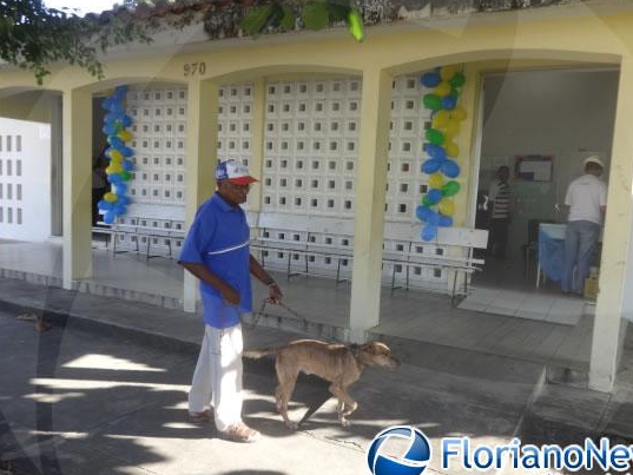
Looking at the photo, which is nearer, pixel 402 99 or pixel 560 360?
pixel 560 360

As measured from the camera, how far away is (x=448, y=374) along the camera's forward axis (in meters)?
4.70

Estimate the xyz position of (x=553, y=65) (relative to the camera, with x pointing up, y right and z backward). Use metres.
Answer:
(1.93, 2.65, -6.21)

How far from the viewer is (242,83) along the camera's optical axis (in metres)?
8.54

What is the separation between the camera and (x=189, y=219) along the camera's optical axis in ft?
20.6

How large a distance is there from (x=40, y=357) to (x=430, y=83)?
5.10 metres

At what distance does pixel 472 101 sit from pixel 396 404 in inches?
157

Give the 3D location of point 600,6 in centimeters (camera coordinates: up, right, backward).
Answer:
(164, 202, -393)

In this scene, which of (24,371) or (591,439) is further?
(24,371)

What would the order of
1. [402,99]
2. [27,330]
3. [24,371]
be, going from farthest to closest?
1. [402,99]
2. [27,330]
3. [24,371]

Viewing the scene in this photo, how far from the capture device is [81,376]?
4.75 meters

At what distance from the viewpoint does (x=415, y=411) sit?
402cm

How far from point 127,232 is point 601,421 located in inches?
306

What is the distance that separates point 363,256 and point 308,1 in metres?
3.26

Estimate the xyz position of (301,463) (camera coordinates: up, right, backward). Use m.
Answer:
(-1.36, -0.09, -3.36)

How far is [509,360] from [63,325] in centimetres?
475

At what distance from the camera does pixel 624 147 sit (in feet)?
13.4

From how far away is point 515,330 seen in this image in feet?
17.7

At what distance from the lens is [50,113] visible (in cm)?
1048

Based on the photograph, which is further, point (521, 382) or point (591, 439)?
point (521, 382)

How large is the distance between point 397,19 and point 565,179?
6.42m

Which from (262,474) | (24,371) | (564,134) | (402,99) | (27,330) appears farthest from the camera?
(564,134)

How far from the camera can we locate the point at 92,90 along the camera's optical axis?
282 inches
